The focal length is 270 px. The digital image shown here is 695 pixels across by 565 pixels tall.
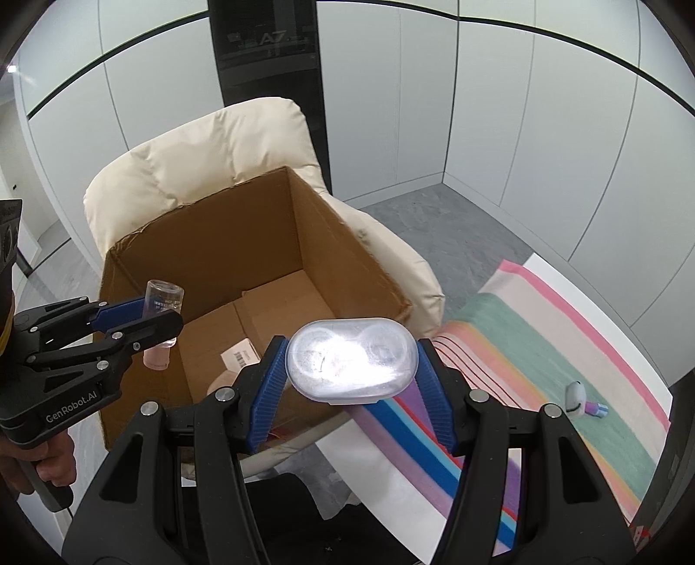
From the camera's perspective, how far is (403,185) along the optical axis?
140.0 centimetres

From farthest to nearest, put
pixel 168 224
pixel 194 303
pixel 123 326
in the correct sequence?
pixel 194 303 > pixel 168 224 > pixel 123 326

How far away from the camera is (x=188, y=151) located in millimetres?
422

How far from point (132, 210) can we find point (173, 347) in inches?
10.56

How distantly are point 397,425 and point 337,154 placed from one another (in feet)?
3.498

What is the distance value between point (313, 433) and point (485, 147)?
1.387m

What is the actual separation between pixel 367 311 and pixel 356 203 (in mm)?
1094

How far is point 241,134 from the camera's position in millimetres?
459

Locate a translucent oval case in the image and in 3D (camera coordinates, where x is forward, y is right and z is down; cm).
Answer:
(352, 361), at (10.8, 0.2, 3.7)

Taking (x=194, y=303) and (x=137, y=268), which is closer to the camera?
(x=137, y=268)

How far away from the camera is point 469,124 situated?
3.709ft

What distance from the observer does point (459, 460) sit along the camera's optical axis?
0.808ft

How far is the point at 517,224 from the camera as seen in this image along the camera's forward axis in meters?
1.150

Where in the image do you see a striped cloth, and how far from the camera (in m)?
(543,348), 0.331 m

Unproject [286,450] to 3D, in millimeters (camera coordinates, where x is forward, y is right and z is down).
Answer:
(320, -90, 257)

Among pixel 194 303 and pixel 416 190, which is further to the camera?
pixel 416 190

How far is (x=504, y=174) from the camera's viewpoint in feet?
3.586

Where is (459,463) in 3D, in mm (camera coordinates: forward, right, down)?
(243, 134, 228)

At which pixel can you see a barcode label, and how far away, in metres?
(239, 354), 0.343 metres

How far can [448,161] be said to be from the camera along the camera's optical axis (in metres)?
1.401

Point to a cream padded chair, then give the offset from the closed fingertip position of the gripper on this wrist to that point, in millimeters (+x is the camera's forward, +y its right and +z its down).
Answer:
[209, 152], offset (317, -281, -280)
